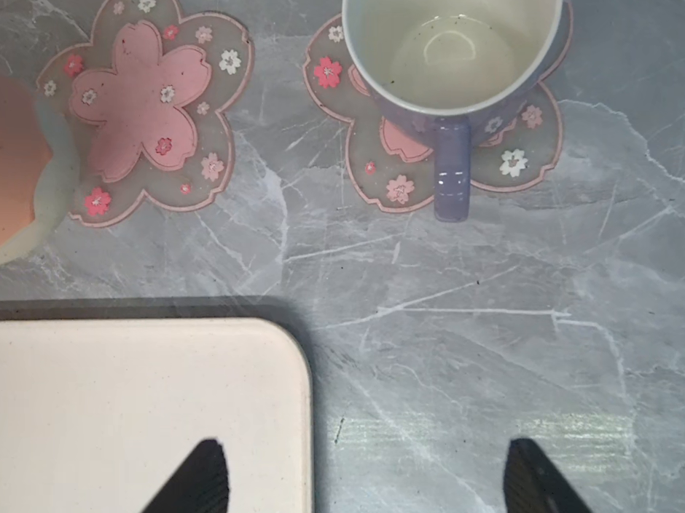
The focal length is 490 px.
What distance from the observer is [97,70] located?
32.1 cm

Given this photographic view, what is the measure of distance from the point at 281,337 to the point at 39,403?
0.162 metres

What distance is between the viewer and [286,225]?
0.951ft

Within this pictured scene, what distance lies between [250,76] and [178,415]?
0.191m

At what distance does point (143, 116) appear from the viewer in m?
0.312

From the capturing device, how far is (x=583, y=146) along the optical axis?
9.92 inches

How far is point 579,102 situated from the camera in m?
0.252

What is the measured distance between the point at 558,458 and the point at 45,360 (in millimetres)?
298

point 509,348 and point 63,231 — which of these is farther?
point 63,231

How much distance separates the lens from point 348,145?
0.280 m

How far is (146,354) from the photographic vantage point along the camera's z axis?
0.305 meters

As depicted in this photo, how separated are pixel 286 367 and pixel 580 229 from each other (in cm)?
17.3

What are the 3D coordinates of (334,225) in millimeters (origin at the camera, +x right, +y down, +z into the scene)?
(-4, -18, 283)

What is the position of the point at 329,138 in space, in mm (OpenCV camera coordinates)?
(-8, -67, 285)

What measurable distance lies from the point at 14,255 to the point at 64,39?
0.555 feet

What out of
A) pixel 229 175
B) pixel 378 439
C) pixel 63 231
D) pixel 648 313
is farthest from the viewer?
pixel 63 231

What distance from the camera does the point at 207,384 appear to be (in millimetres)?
295

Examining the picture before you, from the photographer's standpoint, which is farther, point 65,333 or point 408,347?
point 65,333

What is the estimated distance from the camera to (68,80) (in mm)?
326

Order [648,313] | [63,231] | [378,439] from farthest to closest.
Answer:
1. [63,231]
2. [378,439]
3. [648,313]

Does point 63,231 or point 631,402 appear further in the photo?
point 63,231

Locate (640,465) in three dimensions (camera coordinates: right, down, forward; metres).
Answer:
(0.144, 0.093, 0.246)

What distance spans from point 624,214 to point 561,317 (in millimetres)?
60
